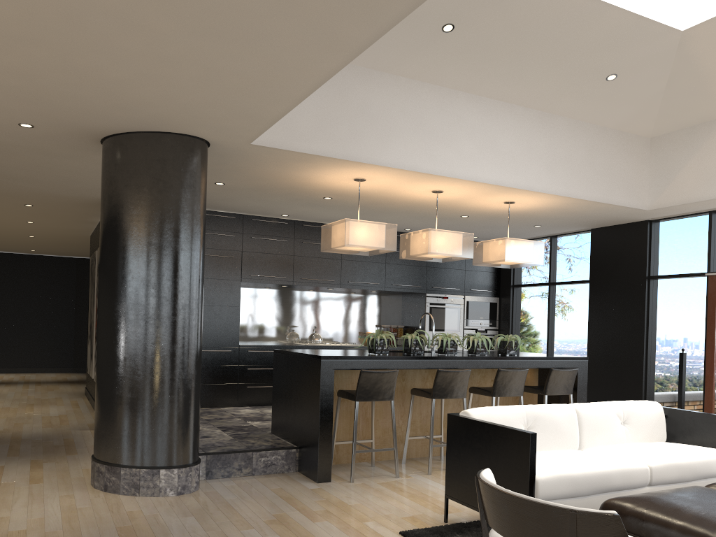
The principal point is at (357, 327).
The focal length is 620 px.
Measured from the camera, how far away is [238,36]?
3.03 meters

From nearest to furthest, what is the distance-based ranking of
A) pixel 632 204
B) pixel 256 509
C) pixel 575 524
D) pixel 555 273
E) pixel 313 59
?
pixel 575 524, pixel 313 59, pixel 256 509, pixel 632 204, pixel 555 273

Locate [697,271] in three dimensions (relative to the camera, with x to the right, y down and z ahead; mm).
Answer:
(3907, -645, 7104)

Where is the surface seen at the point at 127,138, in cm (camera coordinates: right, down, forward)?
(-174, -143, 467)

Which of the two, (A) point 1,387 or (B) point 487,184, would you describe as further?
(A) point 1,387

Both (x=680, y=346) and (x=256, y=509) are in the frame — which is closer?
(x=256, y=509)

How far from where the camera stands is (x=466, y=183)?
5974mm

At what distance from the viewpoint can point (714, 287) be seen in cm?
683

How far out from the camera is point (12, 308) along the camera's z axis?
14008mm

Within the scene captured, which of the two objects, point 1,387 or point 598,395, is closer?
point 598,395

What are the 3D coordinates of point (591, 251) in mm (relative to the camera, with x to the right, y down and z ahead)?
(3157, -1033, 8356)

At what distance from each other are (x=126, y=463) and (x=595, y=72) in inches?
209

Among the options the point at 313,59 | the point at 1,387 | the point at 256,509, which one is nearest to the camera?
the point at 313,59

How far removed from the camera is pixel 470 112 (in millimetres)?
5836

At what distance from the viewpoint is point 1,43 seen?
319 centimetres

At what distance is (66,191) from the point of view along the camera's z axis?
695 centimetres

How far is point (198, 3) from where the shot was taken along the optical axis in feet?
8.97

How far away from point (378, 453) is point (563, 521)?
151 inches

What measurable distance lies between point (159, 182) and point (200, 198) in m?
0.32

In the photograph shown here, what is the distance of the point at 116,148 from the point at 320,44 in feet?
7.60

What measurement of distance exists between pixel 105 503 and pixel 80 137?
2798 millimetres

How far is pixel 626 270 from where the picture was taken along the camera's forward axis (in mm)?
7843

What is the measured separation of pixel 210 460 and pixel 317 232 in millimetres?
4159
